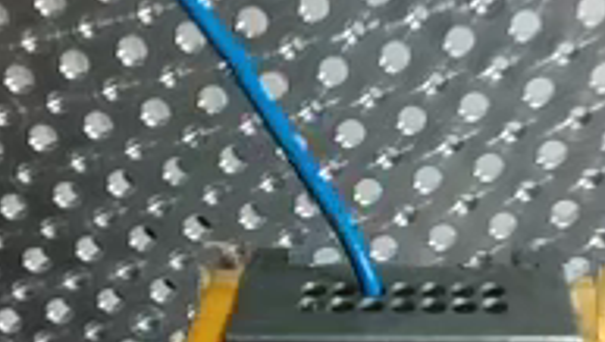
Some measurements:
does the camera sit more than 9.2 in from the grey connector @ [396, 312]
no
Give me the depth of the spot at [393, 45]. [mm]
289 mm, roughly.
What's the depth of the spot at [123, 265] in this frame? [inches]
I'd estimate 13.1 in.
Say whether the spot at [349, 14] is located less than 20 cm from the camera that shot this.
no
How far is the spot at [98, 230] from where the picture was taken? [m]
0.330 m or so.
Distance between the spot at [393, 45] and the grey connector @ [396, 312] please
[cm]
Looks like 18.7 cm.
